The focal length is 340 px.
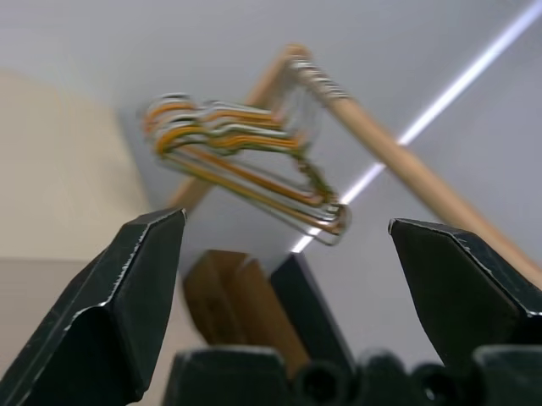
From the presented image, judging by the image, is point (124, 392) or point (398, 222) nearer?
point (124, 392)

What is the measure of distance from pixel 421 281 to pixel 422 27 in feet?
2.988

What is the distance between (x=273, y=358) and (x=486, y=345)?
4.5 cm

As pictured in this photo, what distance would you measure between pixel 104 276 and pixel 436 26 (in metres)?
0.992

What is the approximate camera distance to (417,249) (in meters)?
0.091

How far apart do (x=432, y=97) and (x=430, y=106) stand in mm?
26

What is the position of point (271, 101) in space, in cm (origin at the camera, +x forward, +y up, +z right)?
(41.3, 12.4, 0.3)

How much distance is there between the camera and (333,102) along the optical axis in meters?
0.358

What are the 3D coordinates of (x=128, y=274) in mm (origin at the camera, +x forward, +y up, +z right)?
(64, -14, -27)

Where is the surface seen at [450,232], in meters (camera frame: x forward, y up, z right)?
(0.079, -0.007, 0.043)

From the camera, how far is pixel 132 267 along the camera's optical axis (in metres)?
0.066

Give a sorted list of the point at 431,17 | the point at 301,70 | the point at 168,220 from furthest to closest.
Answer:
the point at 431,17 → the point at 301,70 → the point at 168,220

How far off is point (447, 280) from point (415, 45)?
921 mm

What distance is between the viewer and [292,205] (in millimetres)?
410

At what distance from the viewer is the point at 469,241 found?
0.075 metres

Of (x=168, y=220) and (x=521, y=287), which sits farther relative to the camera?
(x=168, y=220)

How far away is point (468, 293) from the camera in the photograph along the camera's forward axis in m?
0.071

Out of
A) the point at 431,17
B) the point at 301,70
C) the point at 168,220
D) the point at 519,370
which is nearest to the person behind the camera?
the point at 519,370

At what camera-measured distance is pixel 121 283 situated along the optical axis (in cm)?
6.2

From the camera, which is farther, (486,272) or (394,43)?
(394,43)

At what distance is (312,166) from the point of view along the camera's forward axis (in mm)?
398

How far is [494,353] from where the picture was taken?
51 mm
